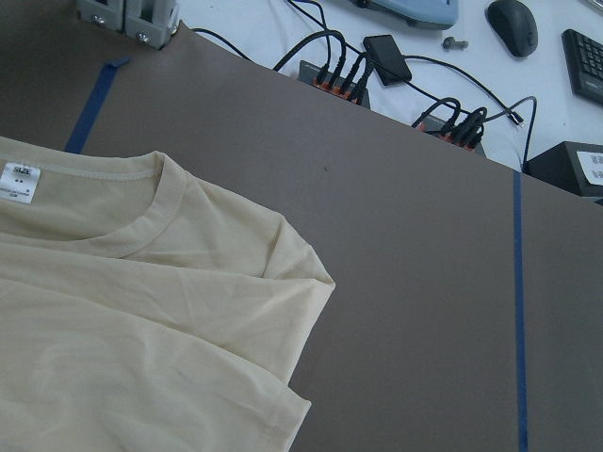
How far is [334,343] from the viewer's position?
0.330 meters

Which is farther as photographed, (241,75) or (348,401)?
(241,75)

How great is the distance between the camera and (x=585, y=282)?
45.9cm

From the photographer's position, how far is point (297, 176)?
0.364 meters

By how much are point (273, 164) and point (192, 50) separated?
0.117 m

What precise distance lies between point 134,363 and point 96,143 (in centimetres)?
15.4

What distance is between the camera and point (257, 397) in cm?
29.5

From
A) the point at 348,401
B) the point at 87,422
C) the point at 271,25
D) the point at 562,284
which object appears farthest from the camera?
the point at 271,25

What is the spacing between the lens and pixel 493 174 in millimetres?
457

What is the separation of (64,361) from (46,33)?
0.772 ft

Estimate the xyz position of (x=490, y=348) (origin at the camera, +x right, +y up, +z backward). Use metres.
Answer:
(0.165, -0.105, -0.383)

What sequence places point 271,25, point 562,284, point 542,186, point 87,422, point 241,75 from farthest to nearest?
point 271,25 → point 542,186 → point 562,284 → point 241,75 → point 87,422

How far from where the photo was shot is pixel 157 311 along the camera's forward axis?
28.8 cm

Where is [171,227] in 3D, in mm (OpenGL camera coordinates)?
(-93, 1, -310)

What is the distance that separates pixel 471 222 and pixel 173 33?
31.5 centimetres

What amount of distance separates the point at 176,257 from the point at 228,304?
0.049 m

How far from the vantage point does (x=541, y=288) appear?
0.431 m

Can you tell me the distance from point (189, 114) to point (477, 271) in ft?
0.947

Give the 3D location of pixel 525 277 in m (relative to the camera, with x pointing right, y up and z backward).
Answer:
(0.218, -0.048, -0.427)

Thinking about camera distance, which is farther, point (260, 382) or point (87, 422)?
point (260, 382)

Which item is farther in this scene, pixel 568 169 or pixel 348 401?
pixel 568 169

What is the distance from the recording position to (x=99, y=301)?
0.277 meters

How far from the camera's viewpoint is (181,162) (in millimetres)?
329
